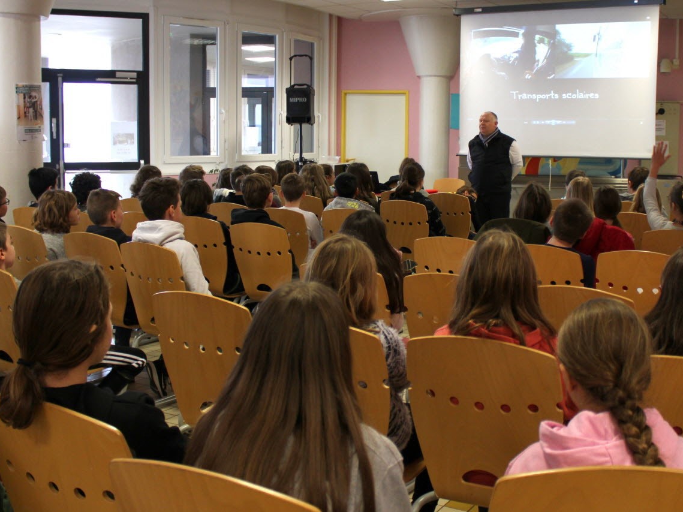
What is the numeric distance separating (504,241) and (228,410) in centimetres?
131

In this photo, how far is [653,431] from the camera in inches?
62.6

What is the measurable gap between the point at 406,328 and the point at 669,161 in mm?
7376

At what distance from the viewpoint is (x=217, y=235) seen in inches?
193

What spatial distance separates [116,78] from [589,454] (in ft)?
32.5

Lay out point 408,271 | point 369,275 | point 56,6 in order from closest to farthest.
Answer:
point 369,275
point 408,271
point 56,6

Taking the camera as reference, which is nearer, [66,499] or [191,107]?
[66,499]

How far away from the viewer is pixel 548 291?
289 centimetres

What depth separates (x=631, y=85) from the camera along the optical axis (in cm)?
996

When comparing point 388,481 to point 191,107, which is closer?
point 388,481

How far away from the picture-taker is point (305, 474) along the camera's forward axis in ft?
4.29

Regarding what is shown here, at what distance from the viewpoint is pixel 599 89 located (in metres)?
10.2

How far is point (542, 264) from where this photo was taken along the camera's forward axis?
12.6 feet

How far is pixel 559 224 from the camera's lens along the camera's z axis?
13.0ft

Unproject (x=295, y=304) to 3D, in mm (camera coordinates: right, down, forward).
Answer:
(-80, 85, 1401)

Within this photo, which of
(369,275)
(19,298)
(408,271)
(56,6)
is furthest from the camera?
(56,6)

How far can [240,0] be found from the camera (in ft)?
37.1

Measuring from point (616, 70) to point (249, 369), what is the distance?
31.7ft

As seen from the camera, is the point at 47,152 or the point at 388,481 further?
the point at 47,152

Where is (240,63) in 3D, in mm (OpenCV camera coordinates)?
(-1431, -2729, 11499)

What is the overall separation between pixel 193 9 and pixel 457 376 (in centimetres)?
973

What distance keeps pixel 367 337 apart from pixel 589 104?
8949 mm

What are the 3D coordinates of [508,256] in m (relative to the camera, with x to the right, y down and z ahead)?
(0.50, 0.00, 2.44)
